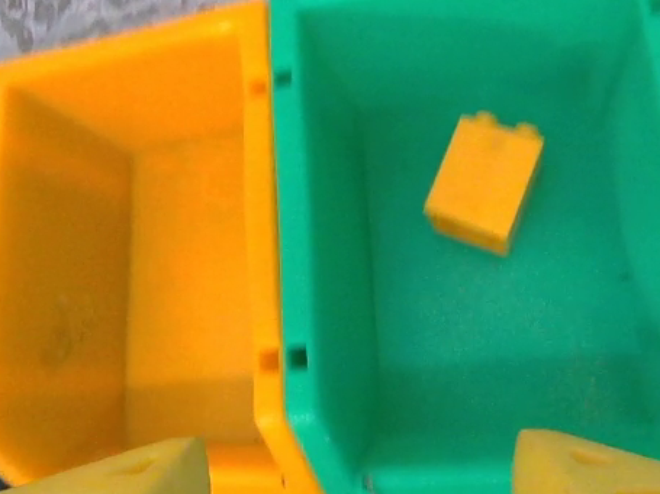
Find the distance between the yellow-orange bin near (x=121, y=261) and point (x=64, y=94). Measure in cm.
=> 8.0 cm.
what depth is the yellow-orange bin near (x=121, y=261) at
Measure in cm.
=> 27.2 cm.
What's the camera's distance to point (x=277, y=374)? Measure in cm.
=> 16.4 cm.
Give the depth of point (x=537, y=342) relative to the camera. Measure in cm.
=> 21.3 cm.
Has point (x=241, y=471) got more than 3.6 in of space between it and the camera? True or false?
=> True.
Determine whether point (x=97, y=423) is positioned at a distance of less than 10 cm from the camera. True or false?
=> False.
